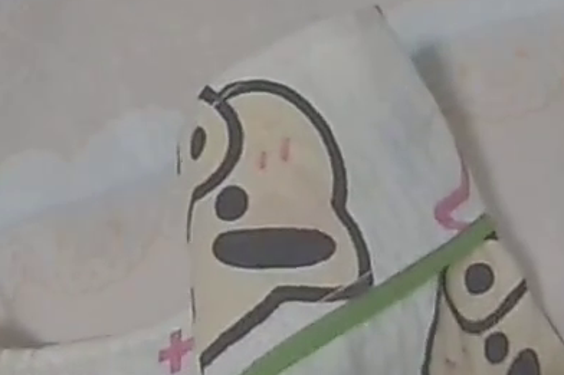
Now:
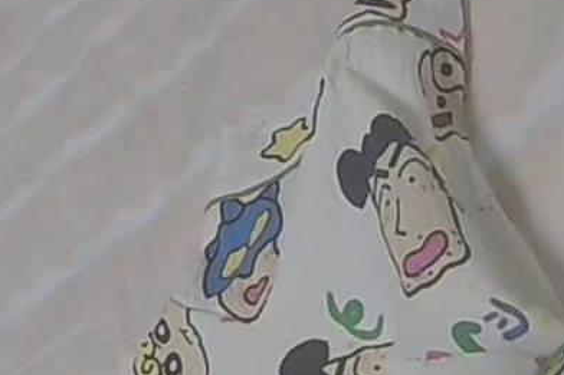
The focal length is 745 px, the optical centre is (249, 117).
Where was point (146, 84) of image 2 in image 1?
out of view
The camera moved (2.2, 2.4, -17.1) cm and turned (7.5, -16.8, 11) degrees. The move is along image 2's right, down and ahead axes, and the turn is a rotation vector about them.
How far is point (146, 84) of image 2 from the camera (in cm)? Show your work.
In image 1: out of view, so can't triangulate
Estimated depth ≈ 39.9 cm
